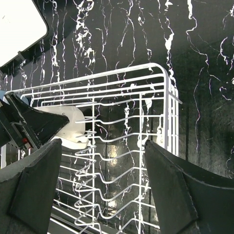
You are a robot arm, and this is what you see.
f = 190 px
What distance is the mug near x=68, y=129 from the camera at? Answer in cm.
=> Somewhere near 35.5 cm.
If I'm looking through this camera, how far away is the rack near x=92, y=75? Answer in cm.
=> Its depth is about 27.9 cm.
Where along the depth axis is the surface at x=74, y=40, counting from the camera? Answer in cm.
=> The depth is 47.5 cm.
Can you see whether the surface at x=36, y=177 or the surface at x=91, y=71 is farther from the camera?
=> The surface at x=91, y=71, I'd say.
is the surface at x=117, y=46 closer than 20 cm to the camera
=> No
